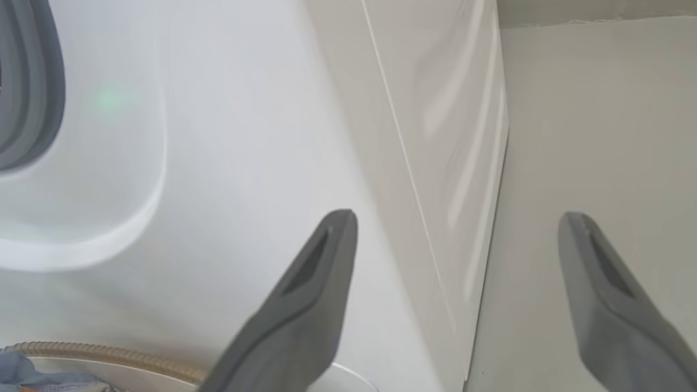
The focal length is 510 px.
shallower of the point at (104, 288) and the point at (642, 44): point at (104, 288)
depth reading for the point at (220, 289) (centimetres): 34.4
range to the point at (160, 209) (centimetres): 29.5
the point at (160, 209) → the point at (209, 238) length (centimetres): 3.0
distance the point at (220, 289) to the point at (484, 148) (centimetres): 26.8
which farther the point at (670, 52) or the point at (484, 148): point at (670, 52)
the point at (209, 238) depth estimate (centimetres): 30.4
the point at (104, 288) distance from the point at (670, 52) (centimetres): 74.0
